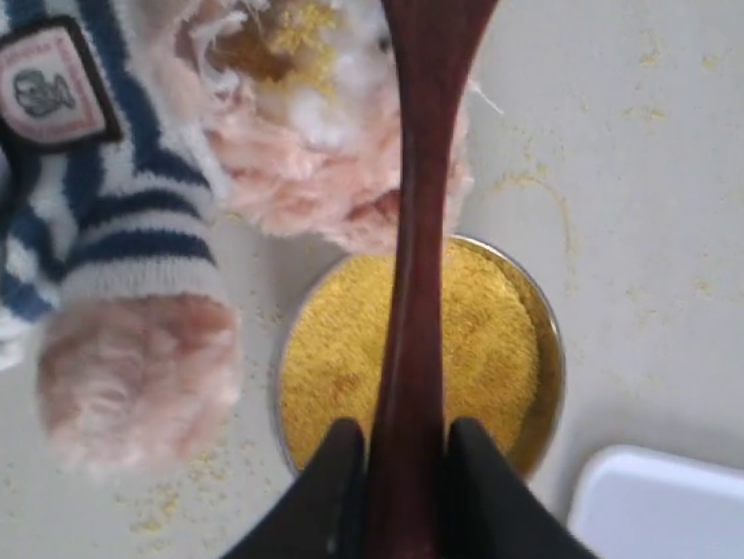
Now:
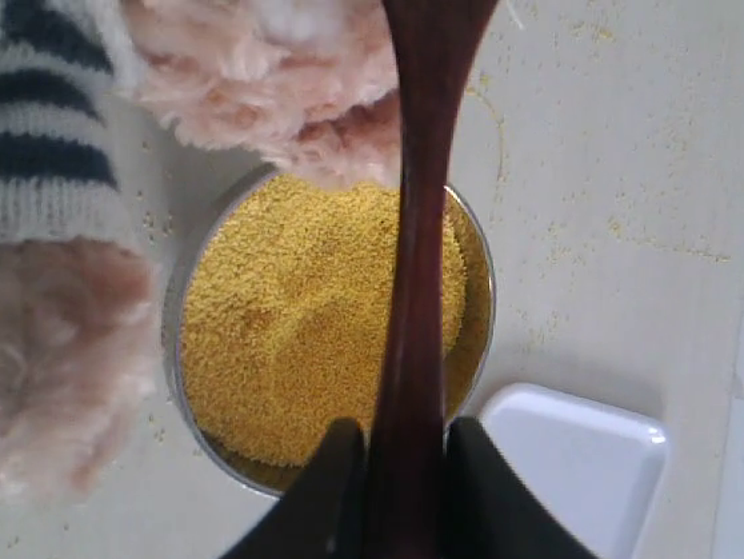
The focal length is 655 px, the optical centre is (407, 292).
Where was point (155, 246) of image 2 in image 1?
[268, 332]
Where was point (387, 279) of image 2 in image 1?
[461, 344]
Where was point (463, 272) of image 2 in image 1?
[532, 331]
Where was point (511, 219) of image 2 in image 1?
[586, 287]
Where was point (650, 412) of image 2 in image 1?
out of view
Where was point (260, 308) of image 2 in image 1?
[349, 374]
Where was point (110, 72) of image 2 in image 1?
[207, 186]
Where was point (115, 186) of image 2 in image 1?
[214, 263]
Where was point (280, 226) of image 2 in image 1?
[360, 302]
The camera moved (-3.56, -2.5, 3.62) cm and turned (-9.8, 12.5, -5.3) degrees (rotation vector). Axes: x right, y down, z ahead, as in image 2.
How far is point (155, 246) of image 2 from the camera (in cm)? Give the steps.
Same point in image 1: (268, 332)
Lens distortion: small
With the camera's turn undone = (268, 332) rotated by (9.8, -12.5, 5.3) degrees = (109, 197)
Parallax in y = 197 - 246 = -49 px
Pixels from centre = 197 - 292 = -95 px
Depth = (focal length * move down - pixels from centre * move ahead) / parallax = (655 * (-2.5) - (-95) * 3.62) / (-49) = (-1637.5 - (-343.9)) / (-49) = -1293.6 / (-49) = 26.4 cm
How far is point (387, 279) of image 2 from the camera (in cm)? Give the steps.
Same point in image 1: (461, 344)
Lens distortion: small
With the camera's turn undone = (461, 344) rotated by (9.8, -12.5, 5.3) degrees = (317, 229)
Parallax in x = 317 - 387 = -70 px
Pixels from centre = 317 - 407 = -90 px
Depth = (focal length * move right - pixels from centre * move ahead) / parallax = (655 * (-3.56) - (-90) * 3.62) / (-70) = (-2331.8 - (-325.8)) / (-70) = -2006 / (-70) = 28.7 cm
